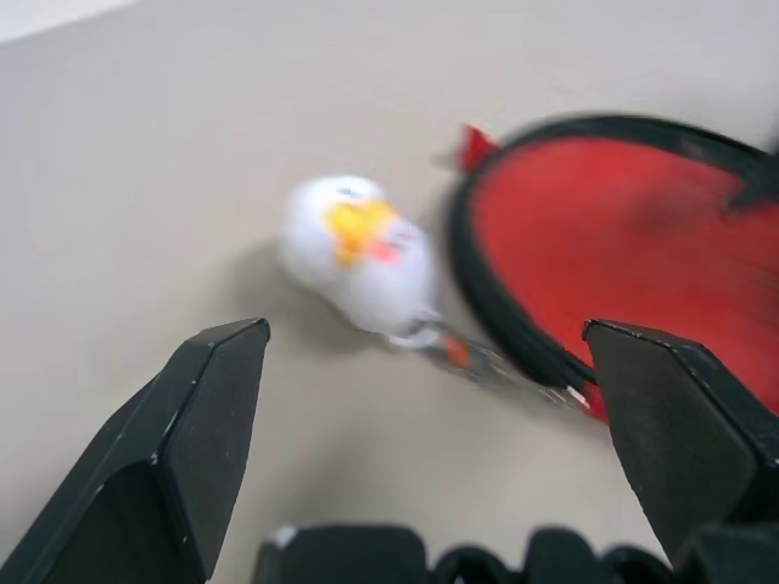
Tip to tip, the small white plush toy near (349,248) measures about 6.7 cm.
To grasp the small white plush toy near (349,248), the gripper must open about 4.2 cm.
